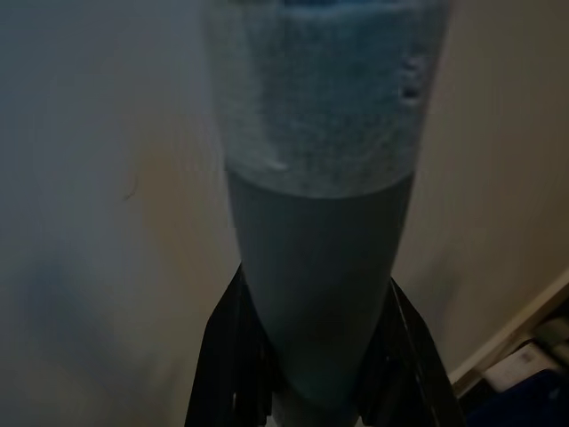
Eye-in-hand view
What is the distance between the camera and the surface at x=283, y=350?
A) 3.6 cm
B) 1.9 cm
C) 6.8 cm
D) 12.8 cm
C)
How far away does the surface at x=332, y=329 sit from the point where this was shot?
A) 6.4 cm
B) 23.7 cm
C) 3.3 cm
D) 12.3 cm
A)
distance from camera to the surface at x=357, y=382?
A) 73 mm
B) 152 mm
A)
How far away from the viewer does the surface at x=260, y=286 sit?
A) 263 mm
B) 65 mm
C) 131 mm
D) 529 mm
B)
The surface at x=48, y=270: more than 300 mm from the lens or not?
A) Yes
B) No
B)
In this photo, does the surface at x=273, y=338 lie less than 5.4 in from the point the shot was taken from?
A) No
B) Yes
B)
